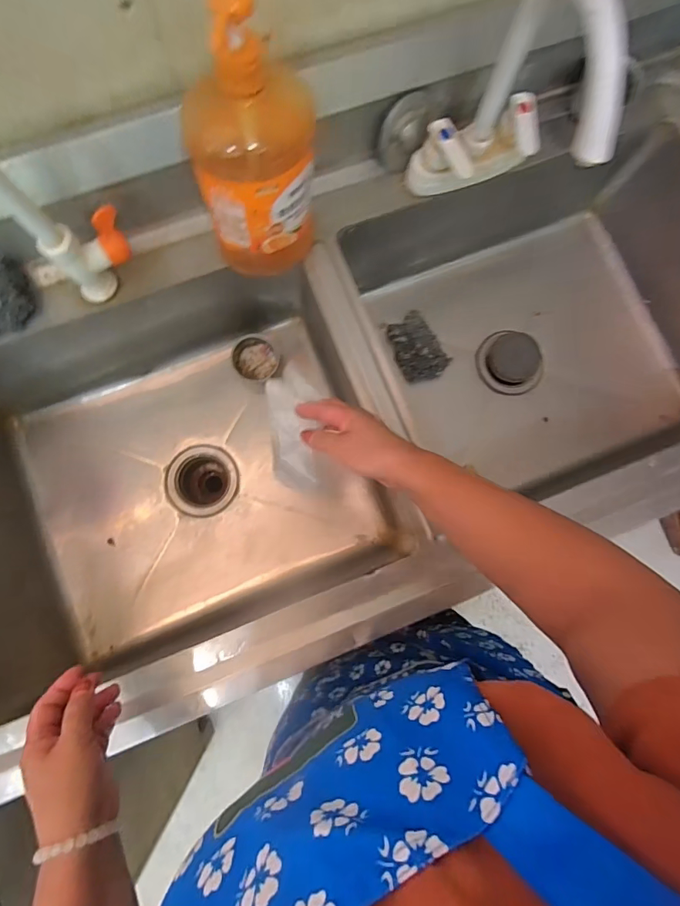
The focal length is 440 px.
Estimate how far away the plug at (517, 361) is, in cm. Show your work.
Endpoints: (485, 358), (542, 358)
True span ≈ 9.8 cm
Apparent span = 542 - 485 = 57 px
Distance = focal length * true span / apparent span = 440 * 9.8 / 57 = 75.6 cm
